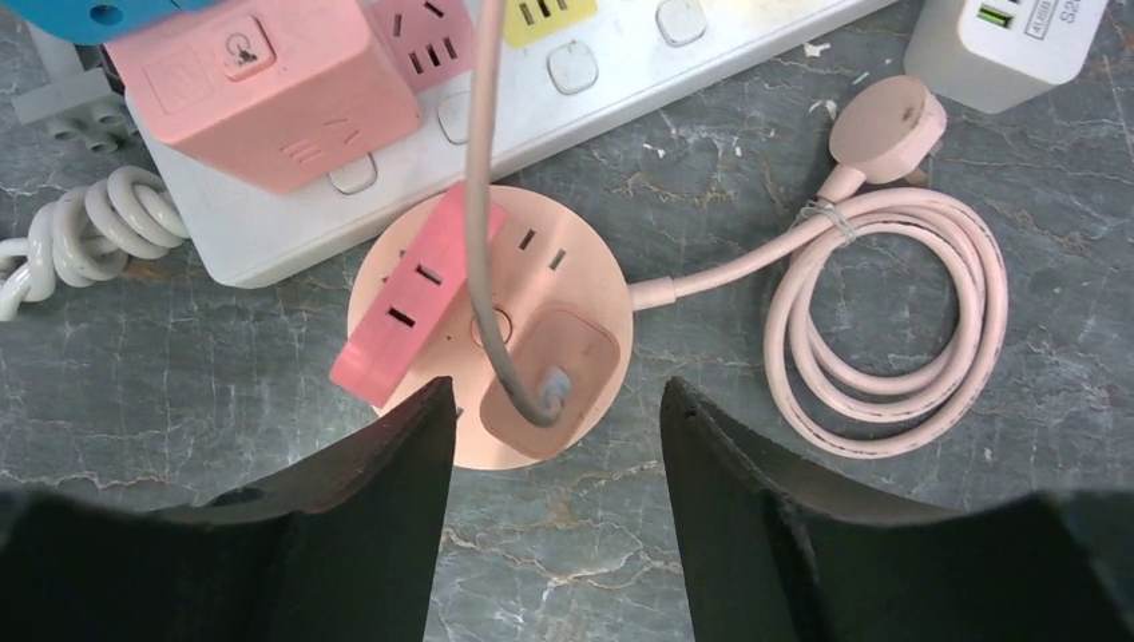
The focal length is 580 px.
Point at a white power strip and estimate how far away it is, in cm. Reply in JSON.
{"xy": [651, 50], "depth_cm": 20.1}
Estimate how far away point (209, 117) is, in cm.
13.8
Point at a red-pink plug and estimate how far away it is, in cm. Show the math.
Location: (419, 293)
Endpoints: (389, 277), (445, 314)
Span in pixels = √((445 − 389)² + (314 − 277)²) = 67 px
True span ≈ 1.7 cm
Distance from the camera = focal length × true span / span in pixels = 580 × 1.7 / 67 = 14.7 cm
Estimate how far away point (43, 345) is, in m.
0.226
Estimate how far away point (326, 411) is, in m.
0.231
